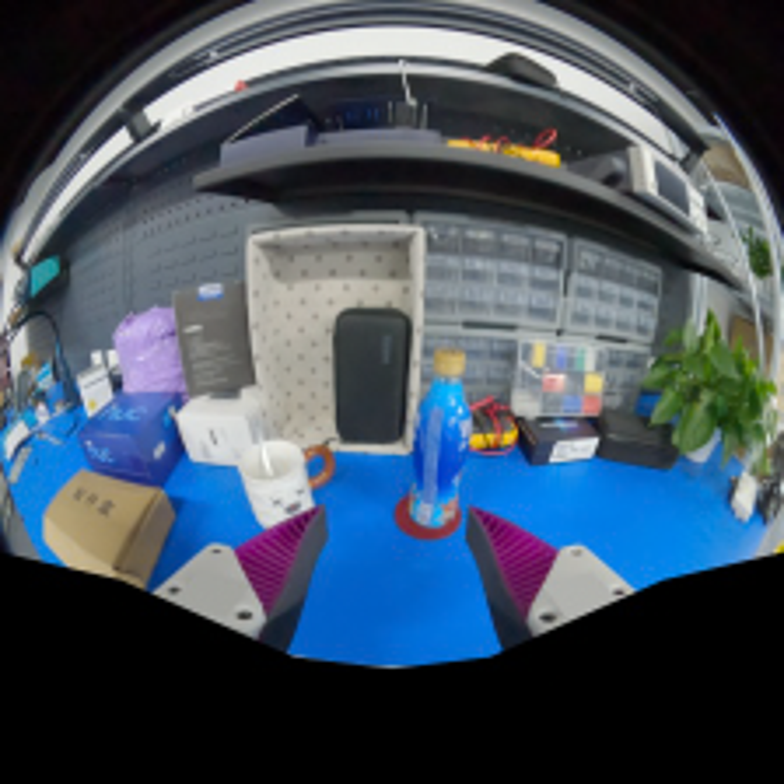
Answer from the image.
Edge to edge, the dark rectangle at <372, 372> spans 14.1 cm.
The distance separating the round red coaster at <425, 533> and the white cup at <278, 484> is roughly 24.3 cm.
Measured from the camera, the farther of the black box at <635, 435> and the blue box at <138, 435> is the black box.
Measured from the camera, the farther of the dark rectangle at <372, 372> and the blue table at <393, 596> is the dark rectangle.
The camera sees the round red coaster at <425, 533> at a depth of 45.5 cm.
